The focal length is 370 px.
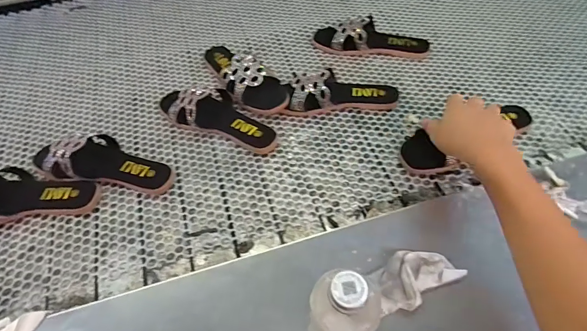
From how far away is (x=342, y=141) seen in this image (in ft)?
2.125

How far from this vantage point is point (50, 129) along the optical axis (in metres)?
0.691

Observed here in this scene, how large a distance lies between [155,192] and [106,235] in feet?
0.311

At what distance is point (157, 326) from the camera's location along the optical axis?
0.439 m

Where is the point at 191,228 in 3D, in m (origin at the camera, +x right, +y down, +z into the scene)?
(-0.154, 0.094, 0.553)

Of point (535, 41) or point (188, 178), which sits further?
point (535, 41)

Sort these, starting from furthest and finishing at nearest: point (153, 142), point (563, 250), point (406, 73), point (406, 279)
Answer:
point (406, 73) → point (153, 142) → point (406, 279) → point (563, 250)

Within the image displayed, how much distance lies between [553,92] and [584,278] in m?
0.494

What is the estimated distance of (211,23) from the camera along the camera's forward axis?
872mm

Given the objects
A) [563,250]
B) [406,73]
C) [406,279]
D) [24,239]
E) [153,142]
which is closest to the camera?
[563,250]

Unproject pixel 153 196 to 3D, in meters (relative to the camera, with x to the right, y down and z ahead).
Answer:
(-0.224, 0.050, 0.587)

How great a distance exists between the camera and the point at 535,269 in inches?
14.58

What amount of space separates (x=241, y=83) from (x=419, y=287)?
440mm

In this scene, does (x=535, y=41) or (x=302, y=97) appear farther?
(x=535, y=41)

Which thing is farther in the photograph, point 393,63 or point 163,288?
point 393,63

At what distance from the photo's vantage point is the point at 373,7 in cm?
89.6

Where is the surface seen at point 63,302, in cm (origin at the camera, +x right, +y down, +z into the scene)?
(-31.4, 18.6, 49.6)

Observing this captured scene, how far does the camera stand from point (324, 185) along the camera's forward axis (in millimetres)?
591

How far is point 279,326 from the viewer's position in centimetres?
43.7

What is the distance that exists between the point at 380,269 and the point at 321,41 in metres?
0.511

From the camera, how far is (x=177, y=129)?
0.674 m

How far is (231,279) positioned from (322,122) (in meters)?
0.335

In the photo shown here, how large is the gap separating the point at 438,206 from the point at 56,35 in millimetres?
920
